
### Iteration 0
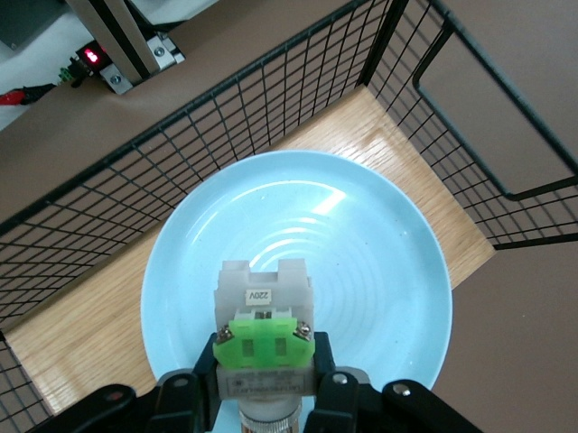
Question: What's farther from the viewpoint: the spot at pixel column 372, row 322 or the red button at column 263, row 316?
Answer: The spot at pixel column 372, row 322

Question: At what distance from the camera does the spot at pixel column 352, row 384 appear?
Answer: 114 millimetres


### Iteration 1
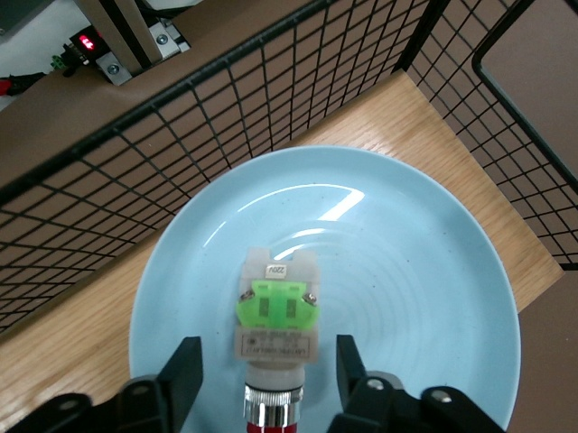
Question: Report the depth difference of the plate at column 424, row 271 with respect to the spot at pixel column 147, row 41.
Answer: -180 millimetres

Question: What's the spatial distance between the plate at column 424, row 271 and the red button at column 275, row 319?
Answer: 90 millimetres

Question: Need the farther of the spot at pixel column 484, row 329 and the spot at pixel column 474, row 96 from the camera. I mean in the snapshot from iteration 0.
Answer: The spot at pixel column 474, row 96

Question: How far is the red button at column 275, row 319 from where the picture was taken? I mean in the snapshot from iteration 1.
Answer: 163 millimetres

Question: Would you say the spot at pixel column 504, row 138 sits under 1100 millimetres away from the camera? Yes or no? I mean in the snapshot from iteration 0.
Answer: Yes

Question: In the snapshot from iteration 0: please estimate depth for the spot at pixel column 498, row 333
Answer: 396 millimetres

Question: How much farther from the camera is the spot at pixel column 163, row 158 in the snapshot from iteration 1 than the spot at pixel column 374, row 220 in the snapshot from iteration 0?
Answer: 119 millimetres

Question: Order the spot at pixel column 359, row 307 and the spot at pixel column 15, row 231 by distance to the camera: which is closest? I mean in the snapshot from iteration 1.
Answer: The spot at pixel column 359, row 307

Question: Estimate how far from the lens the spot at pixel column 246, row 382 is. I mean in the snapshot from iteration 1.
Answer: 157 millimetres

